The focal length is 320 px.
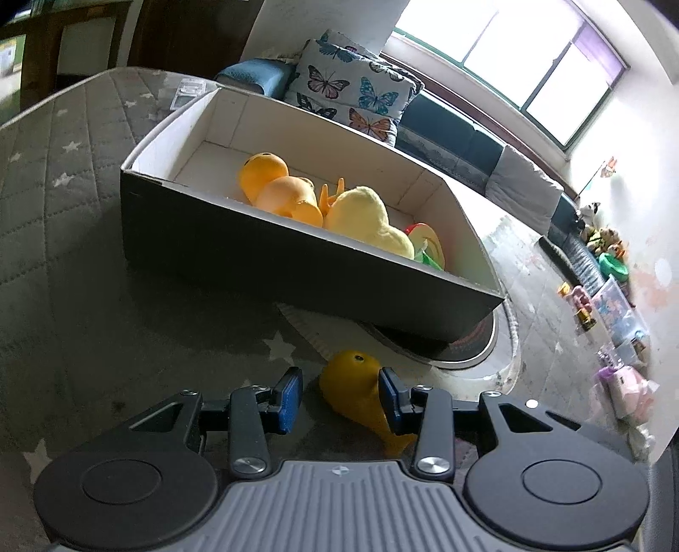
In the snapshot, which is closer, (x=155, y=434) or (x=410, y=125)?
(x=155, y=434)

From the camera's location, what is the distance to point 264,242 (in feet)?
0.558

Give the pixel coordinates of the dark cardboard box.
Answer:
[276,263]

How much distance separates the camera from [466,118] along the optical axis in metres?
1.625

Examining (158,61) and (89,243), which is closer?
(89,243)

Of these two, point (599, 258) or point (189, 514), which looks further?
point (599, 258)

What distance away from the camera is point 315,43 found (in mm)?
1183

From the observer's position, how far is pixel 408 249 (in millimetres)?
229

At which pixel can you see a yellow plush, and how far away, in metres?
(365, 221), 0.229 metres

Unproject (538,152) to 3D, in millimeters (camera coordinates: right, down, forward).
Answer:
(1775, -1330, 2233)

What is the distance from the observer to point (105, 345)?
14.3 cm

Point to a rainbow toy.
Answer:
(429,246)

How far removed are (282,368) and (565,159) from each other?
3.283 m

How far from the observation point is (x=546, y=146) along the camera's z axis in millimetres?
2186

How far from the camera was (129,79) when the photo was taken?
35.6 cm

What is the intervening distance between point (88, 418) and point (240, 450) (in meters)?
0.118

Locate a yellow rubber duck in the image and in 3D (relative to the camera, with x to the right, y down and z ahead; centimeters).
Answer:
[354,389], at (0.7, 4.9, 16.8)

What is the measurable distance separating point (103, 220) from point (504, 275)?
48.4 cm

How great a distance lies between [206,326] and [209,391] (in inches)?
1.68

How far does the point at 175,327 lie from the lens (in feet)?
0.567

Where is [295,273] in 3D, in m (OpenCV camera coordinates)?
(-0.028, -0.016, 0.193)

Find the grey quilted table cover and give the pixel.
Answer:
(51, 221)
